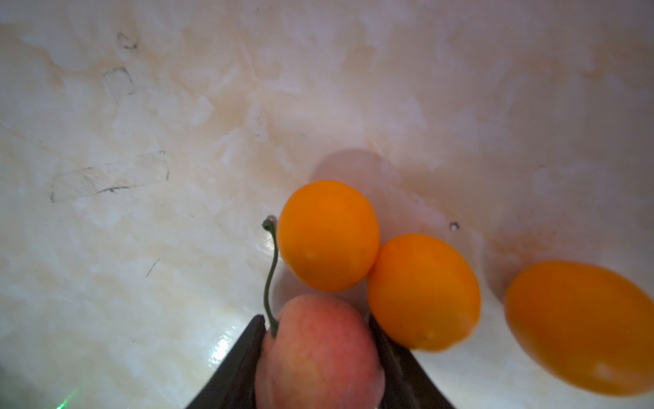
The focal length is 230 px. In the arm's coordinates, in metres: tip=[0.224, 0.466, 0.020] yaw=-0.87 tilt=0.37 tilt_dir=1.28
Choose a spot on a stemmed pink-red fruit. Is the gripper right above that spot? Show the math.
Stemmed pink-red fruit: at (319, 357)
Spot straight below the gripper: (316, 326)
Offset right in the image ≈ 0.006 m
Offset up in the image ≈ 0.010 m (as if seen from straight overhead; perspective puts the point's pixel below the landing spot)
Image right, in the arm's axes = (cos(yaw), sin(yaw)) = (cos(-0.87), sin(-0.87)) = (0.645, -0.764)
Image up, in the arm's axes = (-sin(yaw), cos(yaw)) = (0.764, 0.645)
Move = offset right × image right + offset up × image up = 0.006 × (0.645, -0.764) + 0.010 × (0.764, 0.645) = (0.012, 0.002) m
Target = tip + move = (0.224, 0.466) + (0.012, 0.002) = (0.236, 0.468) m
Distance to move = √(0.012² + 0.002²) = 0.012 m
Lined up (within 0.02 m)? 0.012 < 0.02, so yes
